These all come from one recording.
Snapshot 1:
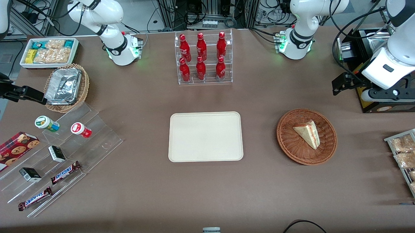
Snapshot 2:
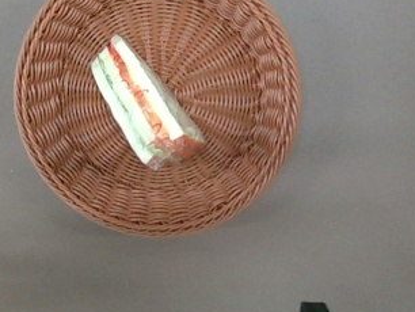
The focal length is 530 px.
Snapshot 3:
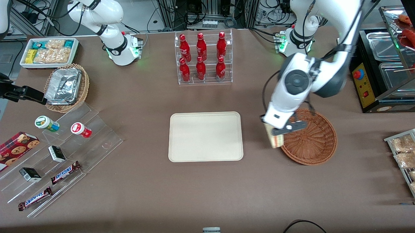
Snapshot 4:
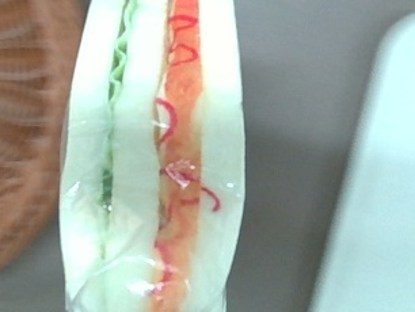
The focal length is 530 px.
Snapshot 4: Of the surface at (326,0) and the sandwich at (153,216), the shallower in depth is the sandwich at (153,216).
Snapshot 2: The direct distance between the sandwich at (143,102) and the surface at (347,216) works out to 0.288 m.
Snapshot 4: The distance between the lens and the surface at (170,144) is 0.138 m.
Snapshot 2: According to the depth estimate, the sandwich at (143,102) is 0.491 m from the camera.
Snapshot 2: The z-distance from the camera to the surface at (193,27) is 0.559 m.
